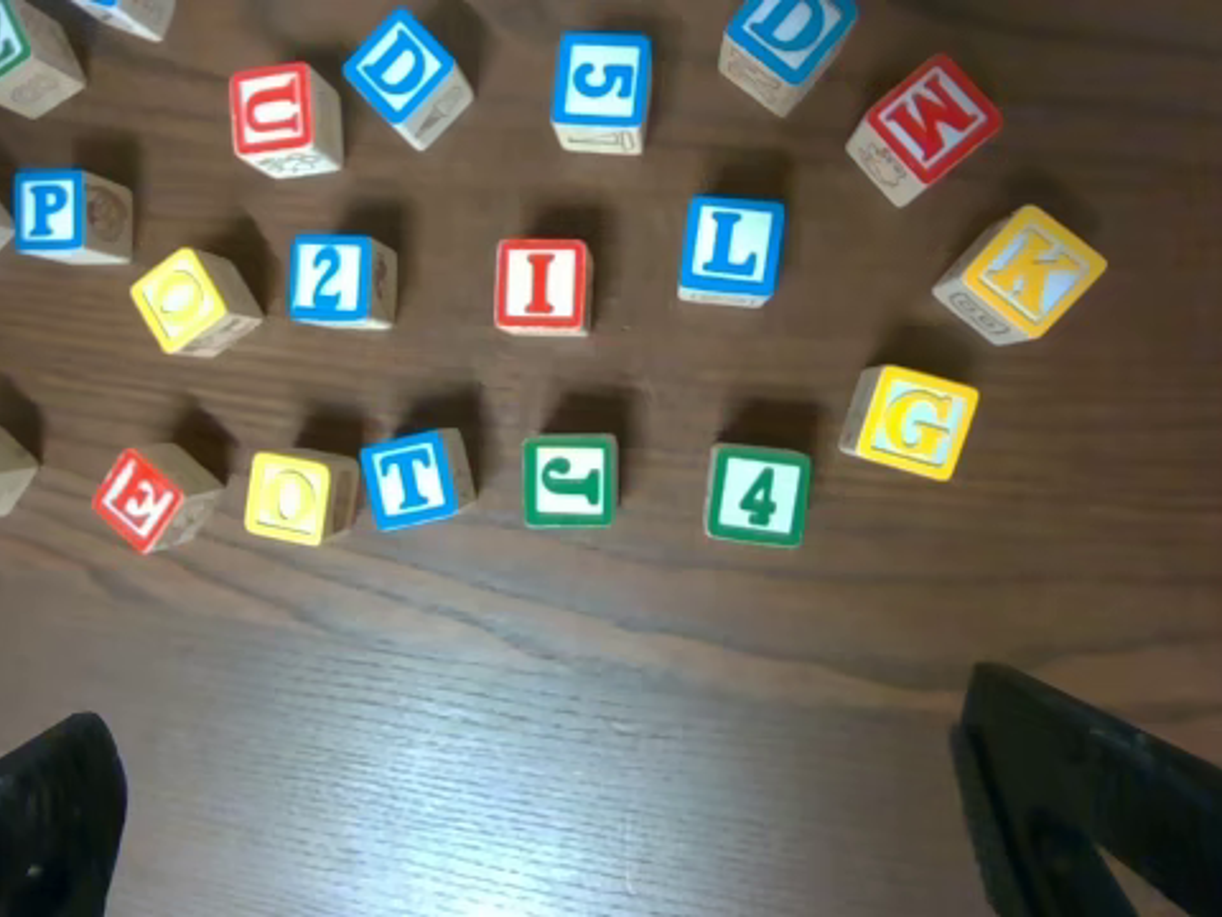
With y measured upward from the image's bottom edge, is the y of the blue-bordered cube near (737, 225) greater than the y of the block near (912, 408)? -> yes
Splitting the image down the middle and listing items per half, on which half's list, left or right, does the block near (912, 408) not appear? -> left
